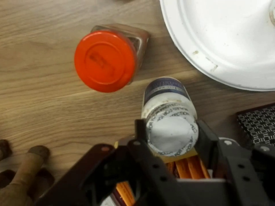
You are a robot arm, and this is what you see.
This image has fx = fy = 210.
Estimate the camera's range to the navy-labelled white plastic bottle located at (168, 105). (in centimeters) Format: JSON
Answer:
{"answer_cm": 16}
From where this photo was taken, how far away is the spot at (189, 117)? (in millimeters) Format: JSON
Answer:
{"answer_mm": 149}
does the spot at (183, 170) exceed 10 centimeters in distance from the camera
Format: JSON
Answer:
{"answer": true}
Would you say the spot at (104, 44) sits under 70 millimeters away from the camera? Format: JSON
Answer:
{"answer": false}
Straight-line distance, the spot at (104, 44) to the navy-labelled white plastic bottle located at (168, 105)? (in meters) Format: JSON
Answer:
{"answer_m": 0.06}
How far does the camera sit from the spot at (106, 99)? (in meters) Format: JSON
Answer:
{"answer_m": 0.27}
